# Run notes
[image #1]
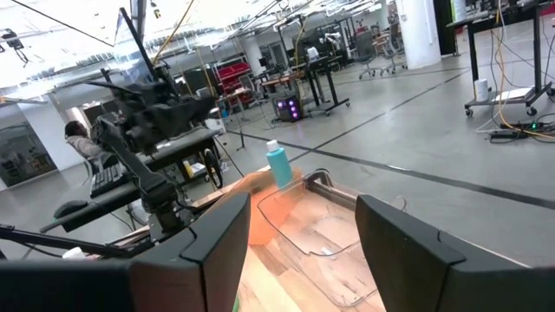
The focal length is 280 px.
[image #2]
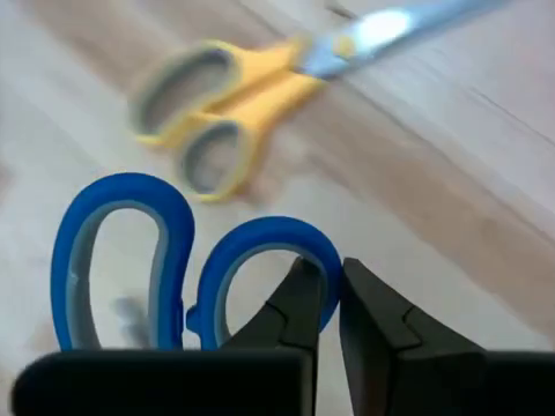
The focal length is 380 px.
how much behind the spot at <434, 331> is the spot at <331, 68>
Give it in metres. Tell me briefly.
Just about 0.11 m.
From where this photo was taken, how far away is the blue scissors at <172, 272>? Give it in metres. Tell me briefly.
0.11 m from the camera.
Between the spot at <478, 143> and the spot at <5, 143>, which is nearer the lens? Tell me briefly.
The nearer one is the spot at <478, 143>.
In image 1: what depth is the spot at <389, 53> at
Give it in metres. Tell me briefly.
Somewhere near 6.21 m.
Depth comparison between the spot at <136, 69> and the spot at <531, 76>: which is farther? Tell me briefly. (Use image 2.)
It's the spot at <136, 69>.
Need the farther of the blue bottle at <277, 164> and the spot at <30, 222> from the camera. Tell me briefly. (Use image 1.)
The spot at <30, 222> is farther.
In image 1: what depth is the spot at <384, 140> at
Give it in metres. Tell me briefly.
3.23 m.
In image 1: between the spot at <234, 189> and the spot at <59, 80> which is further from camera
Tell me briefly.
That would be the spot at <59, 80>.
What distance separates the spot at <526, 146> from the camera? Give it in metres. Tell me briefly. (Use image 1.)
Roughly 2.20 m from the viewpoint.
